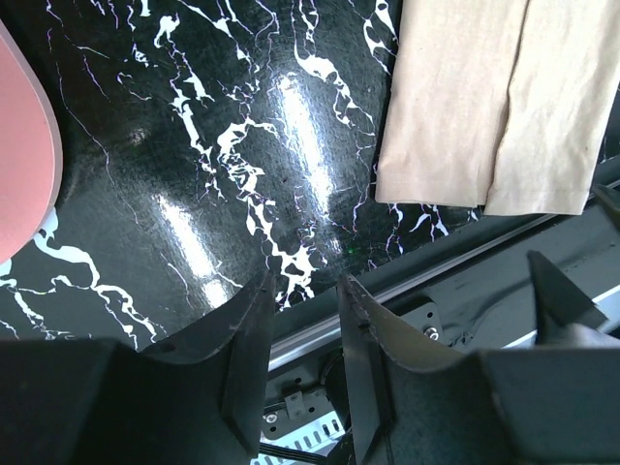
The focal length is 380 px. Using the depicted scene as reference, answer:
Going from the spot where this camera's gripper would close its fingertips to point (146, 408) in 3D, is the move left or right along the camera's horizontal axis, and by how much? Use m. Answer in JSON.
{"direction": "left", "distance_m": 0.018}

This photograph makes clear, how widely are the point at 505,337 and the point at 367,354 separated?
0.39 m

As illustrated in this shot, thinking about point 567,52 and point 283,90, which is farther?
point 567,52

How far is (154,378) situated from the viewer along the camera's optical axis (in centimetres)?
4.3

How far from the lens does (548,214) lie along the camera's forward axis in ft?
1.28

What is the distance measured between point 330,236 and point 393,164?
0.08m

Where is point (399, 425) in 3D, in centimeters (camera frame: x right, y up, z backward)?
(1.4, -3.1, -6.1)

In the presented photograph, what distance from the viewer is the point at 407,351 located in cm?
7.7

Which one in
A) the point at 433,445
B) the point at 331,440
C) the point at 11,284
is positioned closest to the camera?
the point at 433,445

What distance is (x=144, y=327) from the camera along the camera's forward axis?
29.6 cm

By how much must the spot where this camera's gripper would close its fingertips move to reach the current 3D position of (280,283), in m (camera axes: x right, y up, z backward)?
(-0.024, -0.021, -0.170)

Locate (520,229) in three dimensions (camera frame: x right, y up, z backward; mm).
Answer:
(214, 7, -384)

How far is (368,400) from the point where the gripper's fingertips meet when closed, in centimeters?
6.4

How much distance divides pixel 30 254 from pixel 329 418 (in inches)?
11.77

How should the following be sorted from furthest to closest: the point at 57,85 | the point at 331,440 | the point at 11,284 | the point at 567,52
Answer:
the point at 331,440, the point at 567,52, the point at 11,284, the point at 57,85

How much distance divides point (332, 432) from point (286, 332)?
4.96 inches

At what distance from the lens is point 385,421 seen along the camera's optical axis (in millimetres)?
69

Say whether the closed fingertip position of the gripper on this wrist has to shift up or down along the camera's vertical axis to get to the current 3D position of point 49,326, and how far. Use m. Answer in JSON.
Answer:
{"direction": "down", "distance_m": 0.048}

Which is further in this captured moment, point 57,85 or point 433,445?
point 57,85

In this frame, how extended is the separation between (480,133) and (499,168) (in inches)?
1.51

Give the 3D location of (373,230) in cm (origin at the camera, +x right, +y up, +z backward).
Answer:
(5.4, 0.5, -32.9)

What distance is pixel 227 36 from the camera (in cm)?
24.9

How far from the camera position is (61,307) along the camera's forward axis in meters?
0.27

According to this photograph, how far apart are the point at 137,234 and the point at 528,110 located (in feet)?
1.13

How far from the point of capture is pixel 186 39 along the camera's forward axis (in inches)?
9.57

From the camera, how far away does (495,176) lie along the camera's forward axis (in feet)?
1.11

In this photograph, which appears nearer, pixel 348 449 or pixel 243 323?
pixel 243 323
